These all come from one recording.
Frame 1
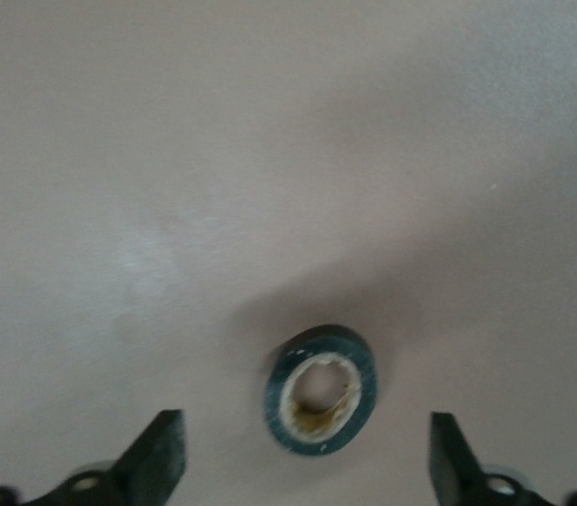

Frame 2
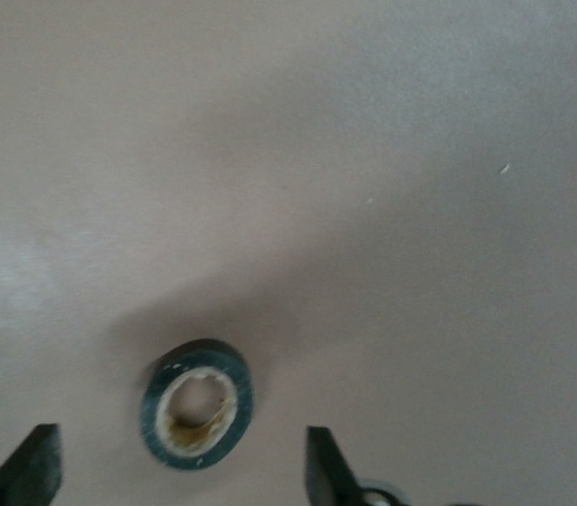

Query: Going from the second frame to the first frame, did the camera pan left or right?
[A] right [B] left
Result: B
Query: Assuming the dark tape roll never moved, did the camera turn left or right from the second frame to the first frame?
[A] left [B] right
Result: A
